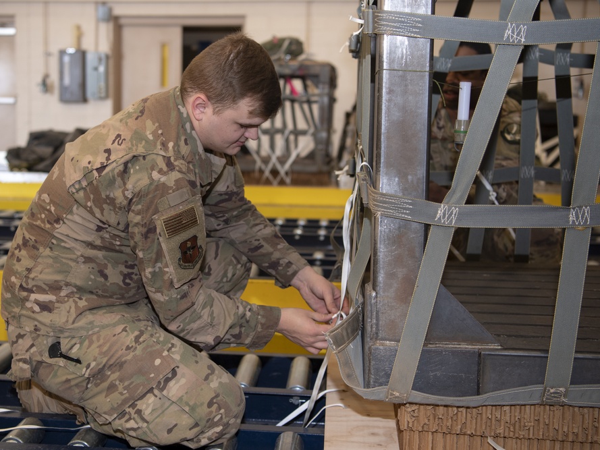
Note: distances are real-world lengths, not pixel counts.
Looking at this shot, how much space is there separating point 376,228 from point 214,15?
8889 mm

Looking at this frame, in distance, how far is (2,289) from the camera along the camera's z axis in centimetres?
197

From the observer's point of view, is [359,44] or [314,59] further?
[314,59]

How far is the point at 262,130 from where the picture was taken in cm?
693

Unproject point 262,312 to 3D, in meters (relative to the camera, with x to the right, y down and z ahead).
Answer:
(-0.11, 0.27, 1.96)

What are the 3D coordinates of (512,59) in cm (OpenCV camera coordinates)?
(48, -38, 144)

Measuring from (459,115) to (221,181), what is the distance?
0.96m

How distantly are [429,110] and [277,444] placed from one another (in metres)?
1.02

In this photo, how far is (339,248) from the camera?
2.29m

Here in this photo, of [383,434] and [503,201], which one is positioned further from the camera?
[503,201]

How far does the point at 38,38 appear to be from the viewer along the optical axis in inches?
391

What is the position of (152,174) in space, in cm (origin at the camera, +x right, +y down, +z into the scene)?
(-40, -14, 175)

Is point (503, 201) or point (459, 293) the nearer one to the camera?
point (459, 293)

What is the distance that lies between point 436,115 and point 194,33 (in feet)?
30.9

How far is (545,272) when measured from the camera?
2.35m

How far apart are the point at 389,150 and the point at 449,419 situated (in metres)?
0.72

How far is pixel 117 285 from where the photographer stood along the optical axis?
6.39ft

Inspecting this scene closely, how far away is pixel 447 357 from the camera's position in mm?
1587

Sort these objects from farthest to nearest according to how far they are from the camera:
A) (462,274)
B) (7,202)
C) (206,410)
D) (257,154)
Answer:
(257,154) > (7,202) > (462,274) > (206,410)

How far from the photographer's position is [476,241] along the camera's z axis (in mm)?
2674

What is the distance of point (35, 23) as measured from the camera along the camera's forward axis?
32.6 ft

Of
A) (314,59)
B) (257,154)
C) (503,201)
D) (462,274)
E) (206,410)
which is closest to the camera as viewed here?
(206,410)

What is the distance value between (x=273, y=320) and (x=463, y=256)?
1.57 meters
